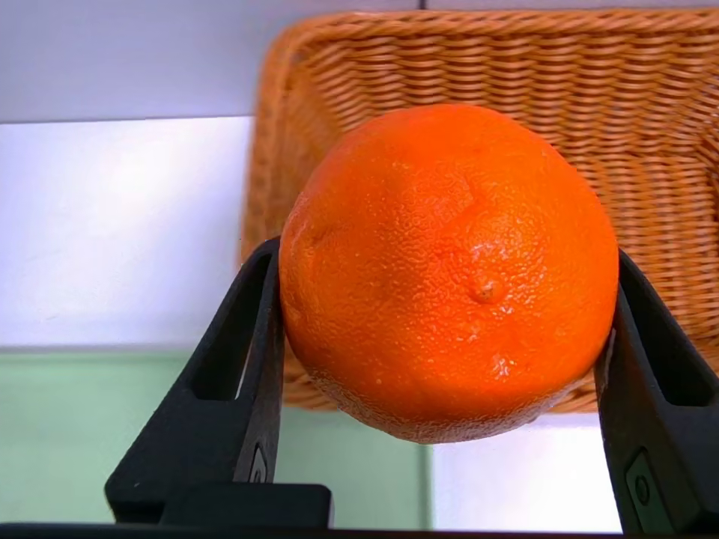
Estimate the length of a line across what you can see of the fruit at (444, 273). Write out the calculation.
True size: about 6.4 cm
Endpoints: (326, 392), (561, 157)
Size in the image = sqrt((561 - 326)^2 + (392 - 157)^2) = 332 px
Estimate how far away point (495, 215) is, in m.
0.080
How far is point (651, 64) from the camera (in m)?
0.259
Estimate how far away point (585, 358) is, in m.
0.087
